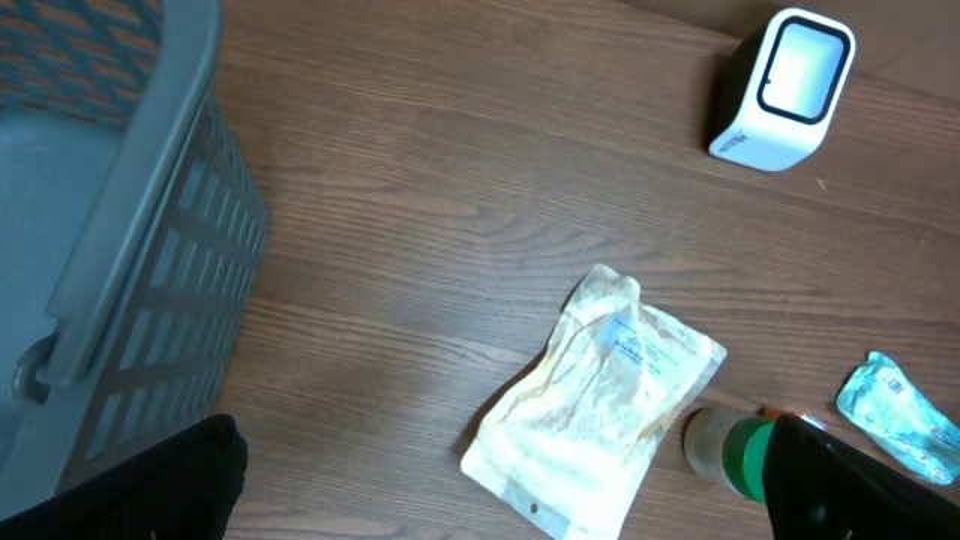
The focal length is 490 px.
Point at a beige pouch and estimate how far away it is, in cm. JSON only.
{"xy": [572, 432], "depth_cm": 41.3}
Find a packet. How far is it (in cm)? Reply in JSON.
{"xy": [881, 402], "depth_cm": 46.6}
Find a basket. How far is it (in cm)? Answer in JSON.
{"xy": [135, 209], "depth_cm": 15.7}
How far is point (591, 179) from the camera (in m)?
0.477
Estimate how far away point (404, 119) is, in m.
0.457
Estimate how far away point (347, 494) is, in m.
0.406
